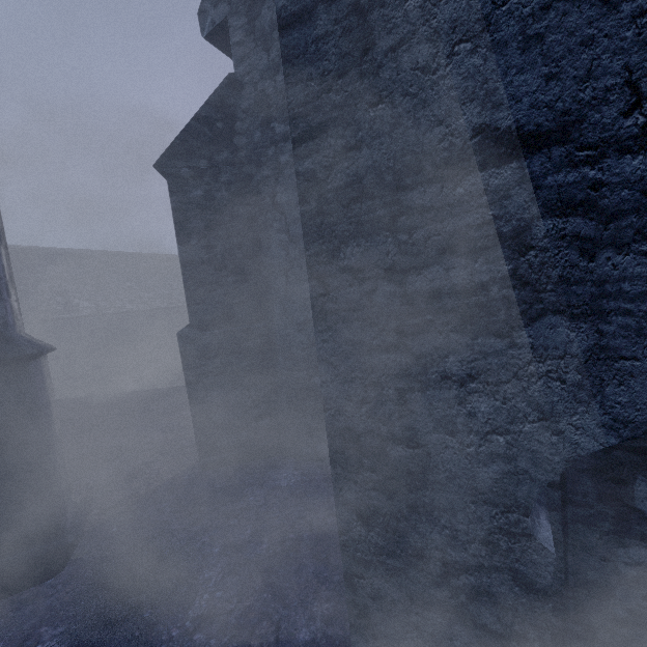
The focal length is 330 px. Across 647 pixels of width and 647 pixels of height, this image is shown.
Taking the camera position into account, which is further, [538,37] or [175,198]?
[175,198]

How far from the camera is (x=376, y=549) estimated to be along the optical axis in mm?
1992

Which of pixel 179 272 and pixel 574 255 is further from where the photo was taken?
pixel 179 272

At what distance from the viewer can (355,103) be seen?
170 cm

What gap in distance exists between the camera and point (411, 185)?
5.33 ft

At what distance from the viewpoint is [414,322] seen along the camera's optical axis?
170cm

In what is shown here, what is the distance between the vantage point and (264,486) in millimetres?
4743

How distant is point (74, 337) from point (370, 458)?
29.7m

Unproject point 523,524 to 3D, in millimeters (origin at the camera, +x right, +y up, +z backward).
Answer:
(959, -964, -1578)

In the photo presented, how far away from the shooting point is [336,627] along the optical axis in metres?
2.63

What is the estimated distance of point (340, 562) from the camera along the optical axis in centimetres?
327

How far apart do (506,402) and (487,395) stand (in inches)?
3.3

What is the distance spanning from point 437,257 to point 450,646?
215 centimetres

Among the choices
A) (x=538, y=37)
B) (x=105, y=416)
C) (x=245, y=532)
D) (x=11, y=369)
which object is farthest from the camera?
(x=105, y=416)

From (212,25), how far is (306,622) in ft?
24.9

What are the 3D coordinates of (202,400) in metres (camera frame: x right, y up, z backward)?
(-1.93, -1.24, -5.31)

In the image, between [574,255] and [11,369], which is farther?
[11,369]

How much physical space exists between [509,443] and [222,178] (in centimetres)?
515

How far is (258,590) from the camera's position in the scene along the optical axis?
3.06 m

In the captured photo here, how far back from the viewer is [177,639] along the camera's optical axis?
2691mm

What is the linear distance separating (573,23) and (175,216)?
5005 mm

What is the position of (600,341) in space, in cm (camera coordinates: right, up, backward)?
(114, -7, -135)

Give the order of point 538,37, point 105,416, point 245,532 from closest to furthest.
point 538,37
point 245,532
point 105,416
